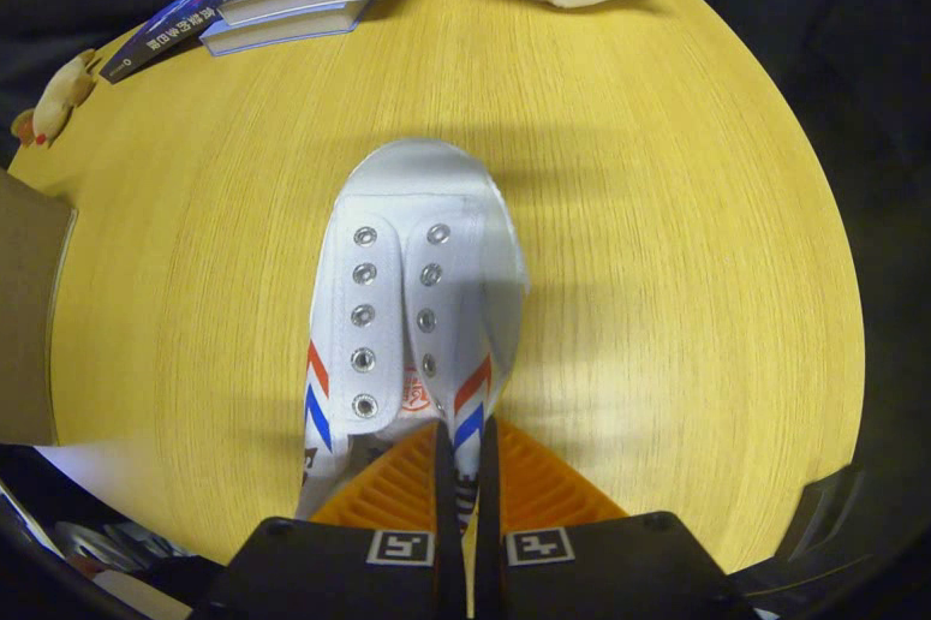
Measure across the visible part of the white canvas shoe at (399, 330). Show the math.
True size ≈ 8.3 cm
Edges: (310, 324), (520, 339)
Size in pixels = √((520 - 310)² + (339 - 324)²) = 211 px
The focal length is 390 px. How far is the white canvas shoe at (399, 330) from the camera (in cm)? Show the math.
Depth = focal length × true size / size in pixels = 390 × 8.3 / 211 = 15.3 cm
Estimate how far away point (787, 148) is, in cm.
21.4
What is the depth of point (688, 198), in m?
0.204
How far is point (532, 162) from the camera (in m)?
0.217
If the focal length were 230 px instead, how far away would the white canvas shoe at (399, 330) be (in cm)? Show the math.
Depth = focal length × true size / size in pixels = 230 × 8.3 / 211 = 9.0 cm
